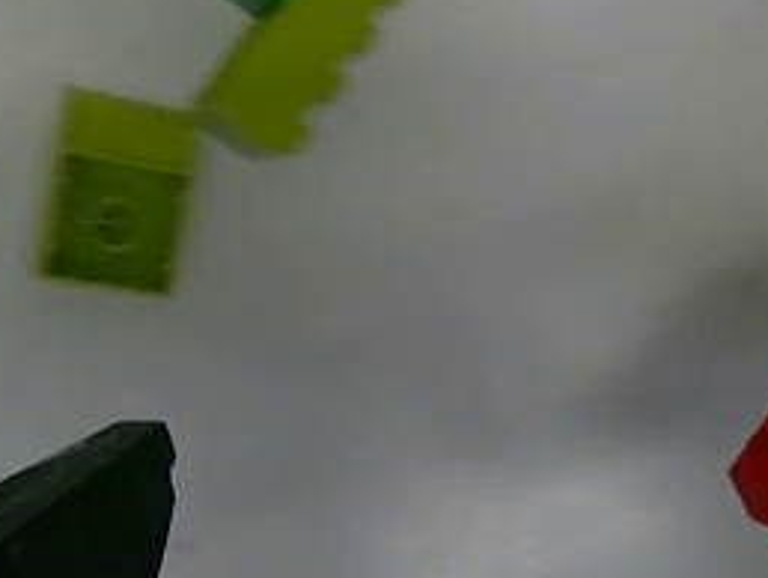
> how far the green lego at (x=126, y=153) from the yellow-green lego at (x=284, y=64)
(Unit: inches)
1.7 inches
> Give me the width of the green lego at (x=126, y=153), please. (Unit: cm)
3.1 centimetres
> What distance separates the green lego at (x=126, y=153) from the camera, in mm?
279 millimetres
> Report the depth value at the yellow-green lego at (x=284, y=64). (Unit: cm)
28.5 centimetres
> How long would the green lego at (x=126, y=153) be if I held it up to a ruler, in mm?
45 millimetres
